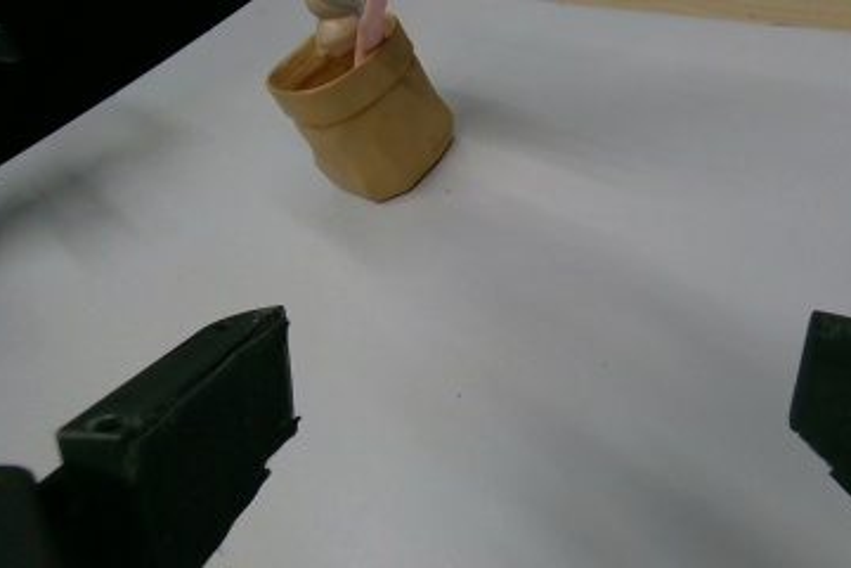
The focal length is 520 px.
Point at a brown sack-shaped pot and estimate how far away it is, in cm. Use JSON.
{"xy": [369, 112], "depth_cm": 26.1}
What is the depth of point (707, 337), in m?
0.199
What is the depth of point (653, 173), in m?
0.259
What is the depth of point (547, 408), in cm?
20.0
